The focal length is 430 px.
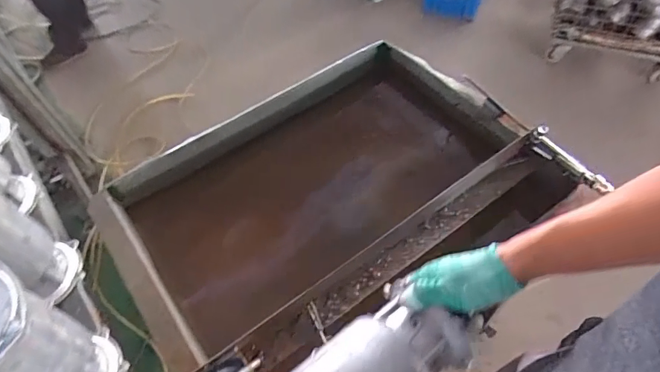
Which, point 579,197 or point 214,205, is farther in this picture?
point 214,205

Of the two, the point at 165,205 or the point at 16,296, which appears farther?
the point at 165,205

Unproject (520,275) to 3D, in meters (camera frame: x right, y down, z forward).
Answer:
(0.205, 0.097, 0.457)

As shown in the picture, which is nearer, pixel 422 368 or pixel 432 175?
pixel 422 368

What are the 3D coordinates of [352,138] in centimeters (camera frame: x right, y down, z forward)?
(5.7, -11.8, 108.8)

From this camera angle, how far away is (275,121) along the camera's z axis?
1.00 meters

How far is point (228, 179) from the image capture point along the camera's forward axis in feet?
3.39

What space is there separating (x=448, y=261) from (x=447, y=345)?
94 mm

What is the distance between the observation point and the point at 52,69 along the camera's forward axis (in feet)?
8.03

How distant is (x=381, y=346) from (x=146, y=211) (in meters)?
0.69

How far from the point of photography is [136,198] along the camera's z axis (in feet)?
3.02

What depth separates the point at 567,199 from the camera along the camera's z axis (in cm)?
74.8

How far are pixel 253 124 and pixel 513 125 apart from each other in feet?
1.81

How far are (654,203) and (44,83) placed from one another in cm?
285.3

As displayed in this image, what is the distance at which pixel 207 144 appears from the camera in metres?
0.95

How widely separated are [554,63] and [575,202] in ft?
5.36

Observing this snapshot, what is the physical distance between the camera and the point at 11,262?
58.2 centimetres

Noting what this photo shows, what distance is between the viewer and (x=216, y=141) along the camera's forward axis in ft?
3.14

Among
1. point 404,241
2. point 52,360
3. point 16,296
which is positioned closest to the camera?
point 16,296

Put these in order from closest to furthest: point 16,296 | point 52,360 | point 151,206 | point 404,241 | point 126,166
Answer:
point 16,296 < point 52,360 < point 404,241 < point 151,206 < point 126,166

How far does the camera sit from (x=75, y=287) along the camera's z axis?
2.270 ft

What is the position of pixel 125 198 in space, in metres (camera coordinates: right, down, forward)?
(-0.418, 0.026, 0.888)

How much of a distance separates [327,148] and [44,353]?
75.1 cm
